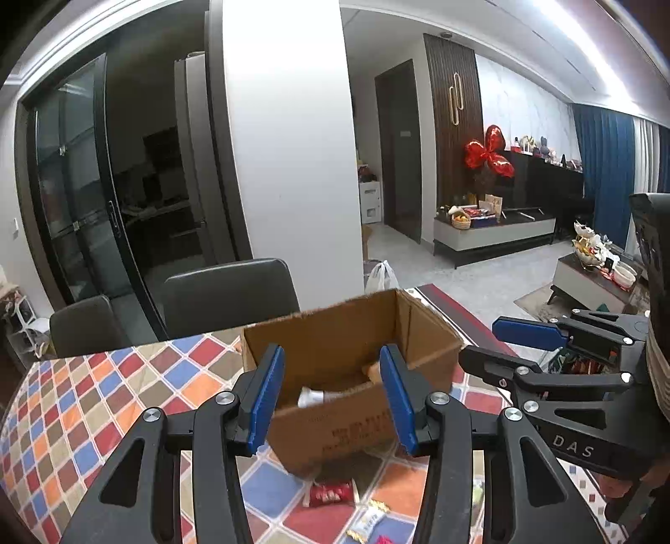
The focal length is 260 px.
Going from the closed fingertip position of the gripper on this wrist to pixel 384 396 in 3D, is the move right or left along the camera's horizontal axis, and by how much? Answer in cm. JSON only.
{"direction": "right", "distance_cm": 5.3}

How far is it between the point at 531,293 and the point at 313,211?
188.0 centimetres

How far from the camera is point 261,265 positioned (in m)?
0.62

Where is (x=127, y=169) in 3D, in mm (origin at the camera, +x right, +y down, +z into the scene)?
(-2723, -1535, 2350)

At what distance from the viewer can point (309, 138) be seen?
3.533ft

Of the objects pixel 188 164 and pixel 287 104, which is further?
pixel 188 164

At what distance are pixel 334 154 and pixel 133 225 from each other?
270.0cm

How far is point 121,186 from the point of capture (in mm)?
2418

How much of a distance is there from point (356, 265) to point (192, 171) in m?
1.10

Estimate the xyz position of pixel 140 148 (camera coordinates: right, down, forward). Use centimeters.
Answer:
(-248.1, -176.6, 230.2)

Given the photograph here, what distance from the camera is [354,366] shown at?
1.328ft

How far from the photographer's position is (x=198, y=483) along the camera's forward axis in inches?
1.69

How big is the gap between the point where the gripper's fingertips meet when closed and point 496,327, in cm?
12.4

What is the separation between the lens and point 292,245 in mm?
1314

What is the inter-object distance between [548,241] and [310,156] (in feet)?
10.71

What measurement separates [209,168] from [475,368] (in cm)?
137.6

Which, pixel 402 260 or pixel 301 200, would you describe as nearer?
pixel 301 200

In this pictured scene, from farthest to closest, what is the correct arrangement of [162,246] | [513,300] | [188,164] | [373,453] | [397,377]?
[162,246] > [513,300] > [188,164] > [373,453] > [397,377]

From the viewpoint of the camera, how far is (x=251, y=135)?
1.00 meters

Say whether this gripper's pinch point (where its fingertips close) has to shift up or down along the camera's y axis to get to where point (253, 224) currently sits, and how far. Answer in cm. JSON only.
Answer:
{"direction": "up", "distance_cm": 33.1}

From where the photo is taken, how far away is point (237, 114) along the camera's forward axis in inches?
36.52

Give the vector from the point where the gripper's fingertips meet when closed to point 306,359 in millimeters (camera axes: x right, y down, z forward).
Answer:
(-37, 76, 236)

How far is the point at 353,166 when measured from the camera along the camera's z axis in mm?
1202

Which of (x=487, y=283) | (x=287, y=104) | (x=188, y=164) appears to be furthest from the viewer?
(x=487, y=283)

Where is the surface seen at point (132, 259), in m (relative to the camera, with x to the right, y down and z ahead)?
(-1.144, -0.146, 1.149)

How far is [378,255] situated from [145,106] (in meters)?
3.54

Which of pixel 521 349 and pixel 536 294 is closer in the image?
pixel 521 349
